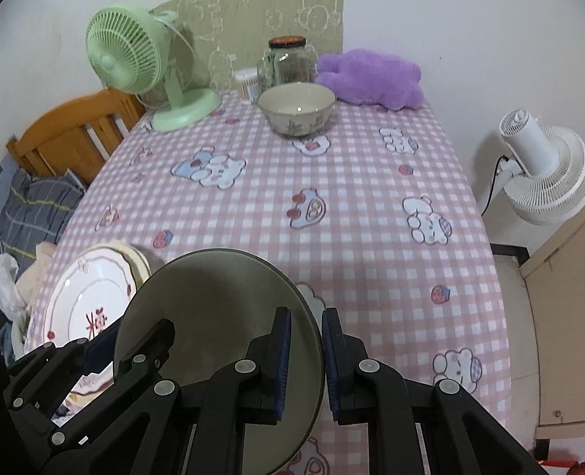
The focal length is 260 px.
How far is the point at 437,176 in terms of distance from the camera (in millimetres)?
353

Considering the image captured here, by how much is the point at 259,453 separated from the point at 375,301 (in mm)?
194

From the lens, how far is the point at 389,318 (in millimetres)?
244

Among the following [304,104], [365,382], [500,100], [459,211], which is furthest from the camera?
[500,100]

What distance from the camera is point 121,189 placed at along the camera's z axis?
1.297ft

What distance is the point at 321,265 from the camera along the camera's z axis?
0.933 ft

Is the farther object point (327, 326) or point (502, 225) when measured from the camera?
point (502, 225)

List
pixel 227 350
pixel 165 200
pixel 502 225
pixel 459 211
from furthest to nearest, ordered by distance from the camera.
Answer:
pixel 502 225 → pixel 165 200 → pixel 459 211 → pixel 227 350

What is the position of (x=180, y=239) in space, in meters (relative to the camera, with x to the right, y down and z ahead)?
(-0.146, 0.002, 0.320)

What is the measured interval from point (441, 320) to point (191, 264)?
24.6cm

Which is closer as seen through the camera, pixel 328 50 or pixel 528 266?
pixel 328 50

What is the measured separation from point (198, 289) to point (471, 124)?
2.449 ft

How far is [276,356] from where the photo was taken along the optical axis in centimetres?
8.2

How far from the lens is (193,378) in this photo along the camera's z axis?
13.9 cm

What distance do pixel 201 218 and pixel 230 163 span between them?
11.1cm

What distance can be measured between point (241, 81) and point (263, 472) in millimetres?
577

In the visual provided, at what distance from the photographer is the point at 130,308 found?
13.0cm

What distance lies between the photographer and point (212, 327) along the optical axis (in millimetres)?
148

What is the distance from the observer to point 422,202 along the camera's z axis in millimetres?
326

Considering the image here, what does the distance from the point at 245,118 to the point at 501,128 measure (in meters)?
0.564

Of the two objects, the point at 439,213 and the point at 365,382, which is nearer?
the point at 365,382

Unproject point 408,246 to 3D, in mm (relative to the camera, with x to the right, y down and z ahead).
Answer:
(138, 9, 288)

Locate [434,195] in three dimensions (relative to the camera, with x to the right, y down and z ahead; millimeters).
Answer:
(202, -63, 331)
